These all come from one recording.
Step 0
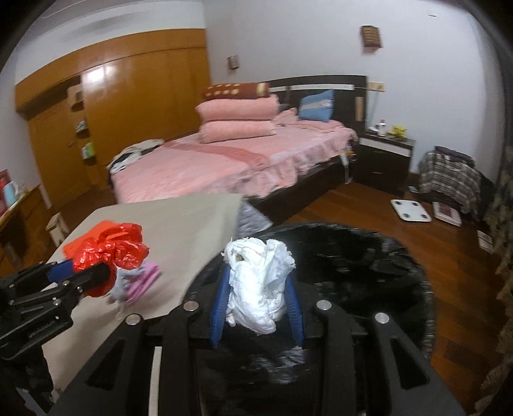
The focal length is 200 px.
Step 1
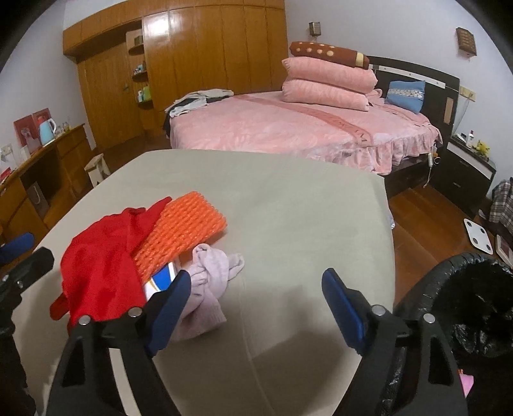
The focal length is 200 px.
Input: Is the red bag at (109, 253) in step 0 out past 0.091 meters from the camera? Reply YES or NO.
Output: YES.
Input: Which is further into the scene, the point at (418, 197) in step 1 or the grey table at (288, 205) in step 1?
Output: I'd go with the point at (418, 197) in step 1.
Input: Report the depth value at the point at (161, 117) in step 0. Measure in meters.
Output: Around 2.74 meters.
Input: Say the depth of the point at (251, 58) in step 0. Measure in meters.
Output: About 2.17 meters.
